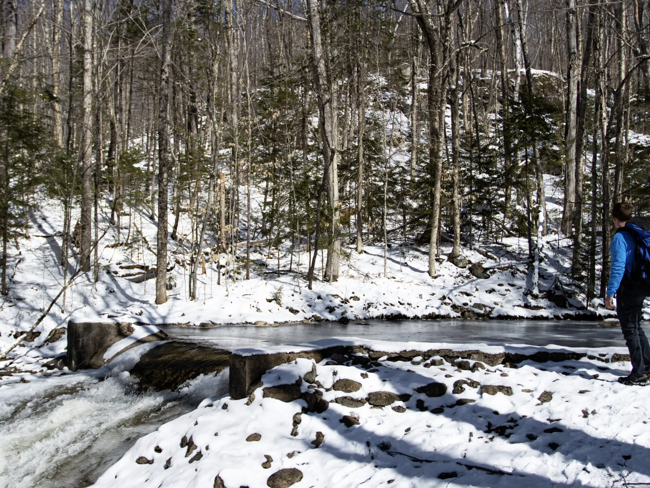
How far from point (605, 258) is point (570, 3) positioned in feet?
31.5

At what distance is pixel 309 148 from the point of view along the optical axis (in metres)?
19.7

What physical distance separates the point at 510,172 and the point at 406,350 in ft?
46.6

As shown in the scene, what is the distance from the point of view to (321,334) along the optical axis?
452 inches

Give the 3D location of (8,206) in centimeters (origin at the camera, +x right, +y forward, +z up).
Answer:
(-839, 1198, 100)

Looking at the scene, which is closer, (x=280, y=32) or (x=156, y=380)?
(x=156, y=380)

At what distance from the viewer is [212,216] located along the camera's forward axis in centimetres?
2184

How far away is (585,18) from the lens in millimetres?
19277

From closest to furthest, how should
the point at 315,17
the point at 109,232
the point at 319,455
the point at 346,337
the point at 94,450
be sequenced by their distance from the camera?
1. the point at 319,455
2. the point at 94,450
3. the point at 346,337
4. the point at 315,17
5. the point at 109,232

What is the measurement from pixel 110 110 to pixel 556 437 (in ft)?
74.4

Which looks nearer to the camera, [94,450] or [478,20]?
[94,450]

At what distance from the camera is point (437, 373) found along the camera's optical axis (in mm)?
5272

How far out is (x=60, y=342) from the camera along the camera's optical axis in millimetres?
10216

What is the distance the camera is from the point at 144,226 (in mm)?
20442

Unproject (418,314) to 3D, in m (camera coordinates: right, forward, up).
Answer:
(3.03, 15.40, -2.29)

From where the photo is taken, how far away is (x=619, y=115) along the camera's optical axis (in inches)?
538

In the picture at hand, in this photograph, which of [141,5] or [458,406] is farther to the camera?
[141,5]

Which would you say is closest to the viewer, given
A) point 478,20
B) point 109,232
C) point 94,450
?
point 94,450

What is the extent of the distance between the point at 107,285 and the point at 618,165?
54.7ft

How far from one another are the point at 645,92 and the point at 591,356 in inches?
1155

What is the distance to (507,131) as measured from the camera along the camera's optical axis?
17286 millimetres

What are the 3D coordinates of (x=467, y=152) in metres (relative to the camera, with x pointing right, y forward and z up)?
(6.49, 21.93, 4.19)

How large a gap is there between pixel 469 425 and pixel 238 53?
61.2 ft
